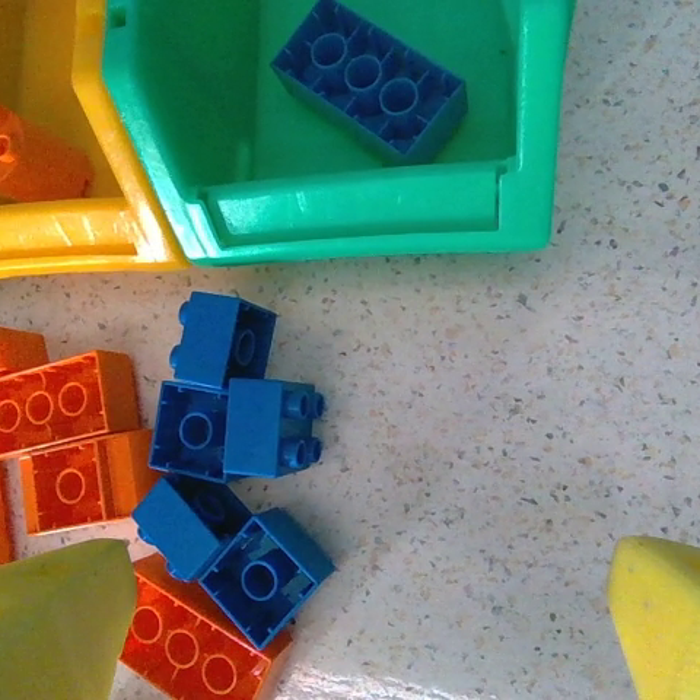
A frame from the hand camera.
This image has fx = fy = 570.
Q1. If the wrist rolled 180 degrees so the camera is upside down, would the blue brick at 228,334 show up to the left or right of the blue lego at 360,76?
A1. right

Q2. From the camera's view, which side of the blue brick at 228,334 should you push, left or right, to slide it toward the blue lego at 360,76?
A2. left

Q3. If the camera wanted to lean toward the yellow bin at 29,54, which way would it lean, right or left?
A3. left

